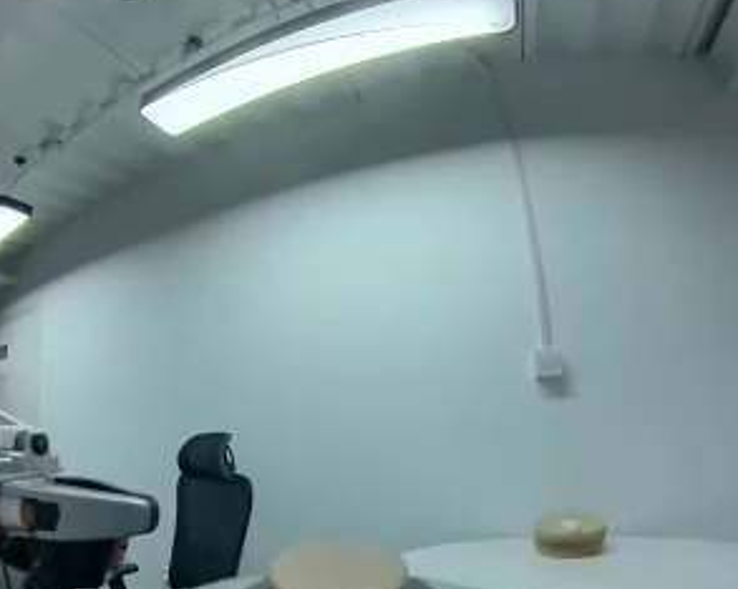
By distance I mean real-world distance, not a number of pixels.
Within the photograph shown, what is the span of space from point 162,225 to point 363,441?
1584 mm

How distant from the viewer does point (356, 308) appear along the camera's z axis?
1476mm

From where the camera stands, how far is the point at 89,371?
6.215ft

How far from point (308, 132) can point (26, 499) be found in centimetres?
185.1

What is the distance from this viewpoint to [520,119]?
1.494 m

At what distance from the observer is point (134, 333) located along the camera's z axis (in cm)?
183.0

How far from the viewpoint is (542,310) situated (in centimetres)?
127.0

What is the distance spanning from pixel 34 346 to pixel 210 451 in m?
2.111

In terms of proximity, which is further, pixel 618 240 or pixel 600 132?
pixel 600 132

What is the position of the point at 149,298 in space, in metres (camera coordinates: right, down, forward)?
(-1.145, -0.023, 1.854)

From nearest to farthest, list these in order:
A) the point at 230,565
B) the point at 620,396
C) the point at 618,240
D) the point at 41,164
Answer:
1. the point at 230,565
2. the point at 620,396
3. the point at 618,240
4. the point at 41,164

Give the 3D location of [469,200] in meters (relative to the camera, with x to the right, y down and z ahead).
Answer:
(0.377, -0.363, 1.461)

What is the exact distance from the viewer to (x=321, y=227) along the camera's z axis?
5.329 ft

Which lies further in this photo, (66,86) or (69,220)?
(69,220)

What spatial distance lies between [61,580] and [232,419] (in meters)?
1.413

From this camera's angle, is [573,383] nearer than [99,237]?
Yes

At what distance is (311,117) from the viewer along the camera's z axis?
181.8cm

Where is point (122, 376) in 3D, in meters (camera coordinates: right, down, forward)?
(-1.333, 0.386, 1.792)

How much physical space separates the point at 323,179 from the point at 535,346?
1.099m

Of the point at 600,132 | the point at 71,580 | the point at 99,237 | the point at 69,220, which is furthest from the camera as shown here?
the point at 69,220

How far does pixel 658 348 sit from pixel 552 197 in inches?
25.32

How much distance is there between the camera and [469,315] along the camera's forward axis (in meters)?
1.342

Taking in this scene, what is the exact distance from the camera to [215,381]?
159.1cm
